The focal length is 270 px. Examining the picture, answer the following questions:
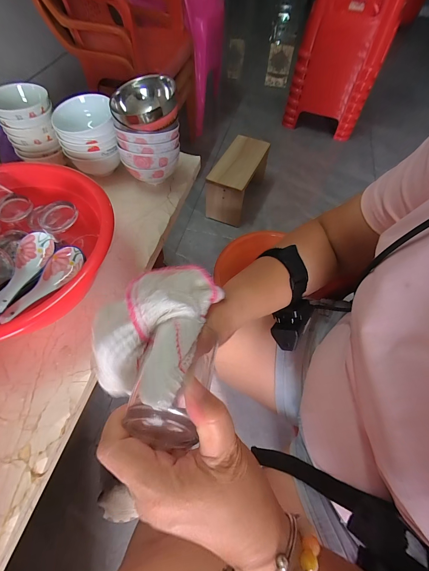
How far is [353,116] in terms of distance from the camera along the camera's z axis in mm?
1326

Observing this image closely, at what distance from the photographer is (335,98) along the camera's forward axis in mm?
1382

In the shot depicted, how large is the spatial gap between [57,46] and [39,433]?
42.52 inches

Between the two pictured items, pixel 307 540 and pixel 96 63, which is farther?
pixel 96 63

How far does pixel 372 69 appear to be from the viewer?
1164mm

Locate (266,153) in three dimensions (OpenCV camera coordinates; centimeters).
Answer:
(20.4, -52.1, 104.8)

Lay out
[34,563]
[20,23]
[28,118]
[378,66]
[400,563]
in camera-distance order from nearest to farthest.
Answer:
1. [400,563]
2. [28,118]
3. [34,563]
4. [20,23]
5. [378,66]

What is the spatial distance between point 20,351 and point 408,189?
19.03 inches

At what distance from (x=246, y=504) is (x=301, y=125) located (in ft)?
5.58

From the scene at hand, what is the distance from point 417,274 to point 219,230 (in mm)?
939

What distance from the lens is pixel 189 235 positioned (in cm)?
107.4

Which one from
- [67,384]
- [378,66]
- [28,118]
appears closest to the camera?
[67,384]

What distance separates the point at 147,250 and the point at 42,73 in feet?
3.02

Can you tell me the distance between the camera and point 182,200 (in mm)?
530

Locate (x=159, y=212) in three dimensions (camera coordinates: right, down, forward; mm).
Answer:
(-104, -138, 501)

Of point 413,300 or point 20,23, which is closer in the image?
point 413,300

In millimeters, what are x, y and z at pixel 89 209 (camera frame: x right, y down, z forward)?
(-196, -120, 415)

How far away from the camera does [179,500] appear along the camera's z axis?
147 millimetres

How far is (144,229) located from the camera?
477 mm

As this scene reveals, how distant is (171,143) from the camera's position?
0.46m

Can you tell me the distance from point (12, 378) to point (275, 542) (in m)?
0.35

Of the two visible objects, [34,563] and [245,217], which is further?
[245,217]

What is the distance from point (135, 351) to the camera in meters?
0.21
